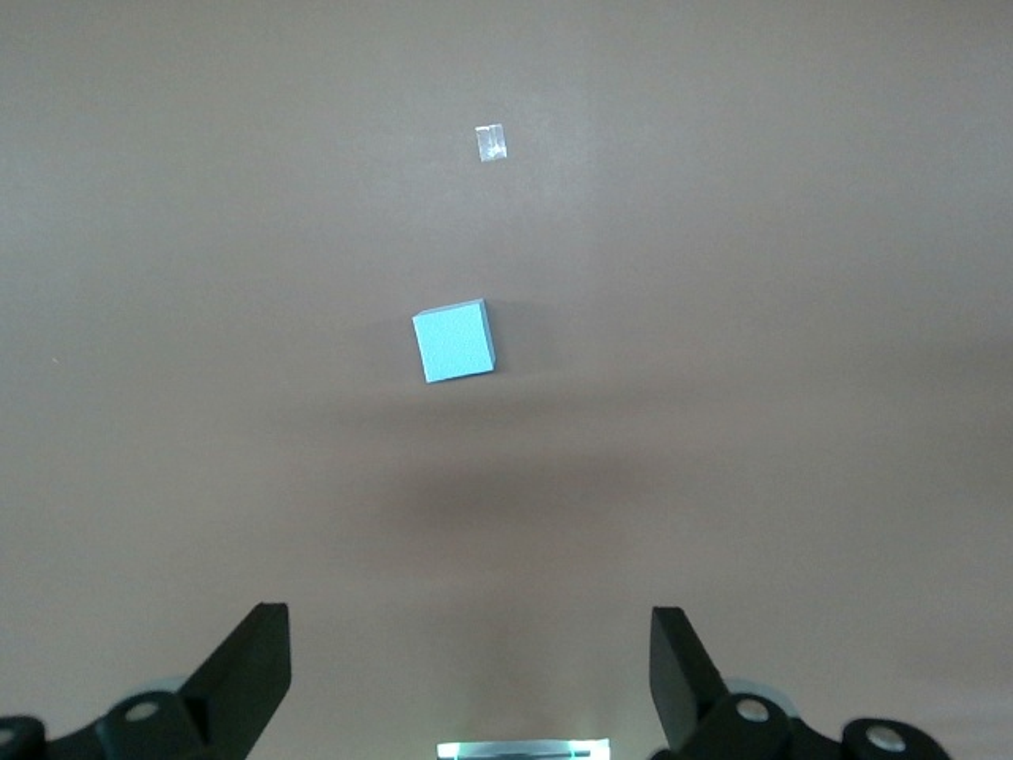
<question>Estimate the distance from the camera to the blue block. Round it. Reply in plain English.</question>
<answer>From the viewpoint of this photo, the blue block is 56 cm away.</answer>
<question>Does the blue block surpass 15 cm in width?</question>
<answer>no</answer>
